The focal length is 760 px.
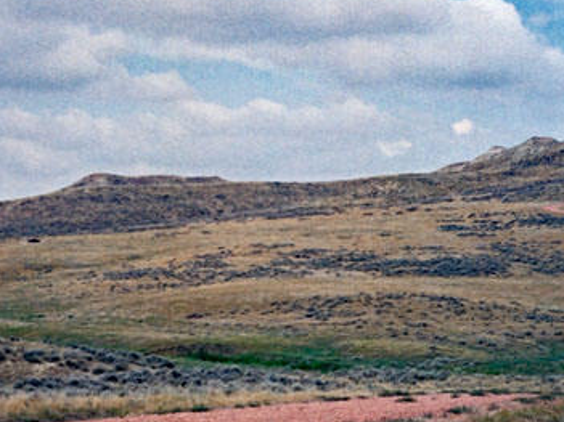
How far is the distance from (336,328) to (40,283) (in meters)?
31.1

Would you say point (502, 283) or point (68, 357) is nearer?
point (68, 357)

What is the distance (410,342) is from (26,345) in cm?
1921

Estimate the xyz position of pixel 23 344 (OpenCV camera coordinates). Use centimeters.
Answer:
(-1093, 565, 3111)

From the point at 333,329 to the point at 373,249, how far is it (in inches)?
1238

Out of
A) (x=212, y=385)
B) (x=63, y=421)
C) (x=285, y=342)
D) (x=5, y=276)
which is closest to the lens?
(x=63, y=421)

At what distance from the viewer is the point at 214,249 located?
76442 millimetres

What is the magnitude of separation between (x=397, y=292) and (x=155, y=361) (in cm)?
2318

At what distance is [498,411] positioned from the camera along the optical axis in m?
18.3

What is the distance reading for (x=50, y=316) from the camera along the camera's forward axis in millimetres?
49386

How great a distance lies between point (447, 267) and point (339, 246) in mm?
14524

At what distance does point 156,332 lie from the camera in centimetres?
4223

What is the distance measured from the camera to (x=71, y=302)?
55.2m

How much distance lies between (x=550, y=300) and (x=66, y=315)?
103 feet

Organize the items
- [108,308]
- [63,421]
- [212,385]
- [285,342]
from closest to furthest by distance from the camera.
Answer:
[63,421] → [212,385] → [285,342] → [108,308]

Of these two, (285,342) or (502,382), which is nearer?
(502,382)

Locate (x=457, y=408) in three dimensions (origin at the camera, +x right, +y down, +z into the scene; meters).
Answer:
(4.12, 4.72, 18.63)

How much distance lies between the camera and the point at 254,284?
184 ft

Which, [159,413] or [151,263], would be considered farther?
[151,263]

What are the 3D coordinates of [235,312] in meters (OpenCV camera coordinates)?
(-3.01, 6.46, 48.30)

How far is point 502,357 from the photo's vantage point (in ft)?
121

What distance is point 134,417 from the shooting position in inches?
662

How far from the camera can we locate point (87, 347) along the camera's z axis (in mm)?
35704
